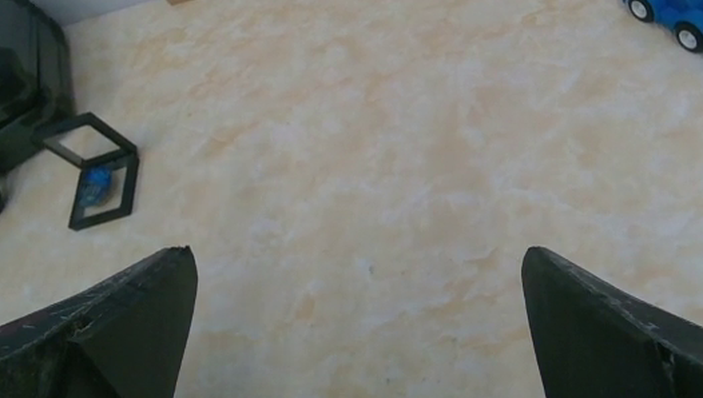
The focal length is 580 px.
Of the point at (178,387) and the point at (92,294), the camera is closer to the point at (92,294).
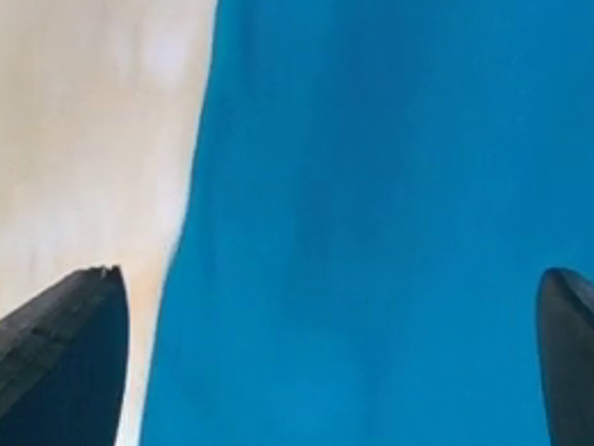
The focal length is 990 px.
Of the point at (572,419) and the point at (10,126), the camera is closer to the point at (572,419).
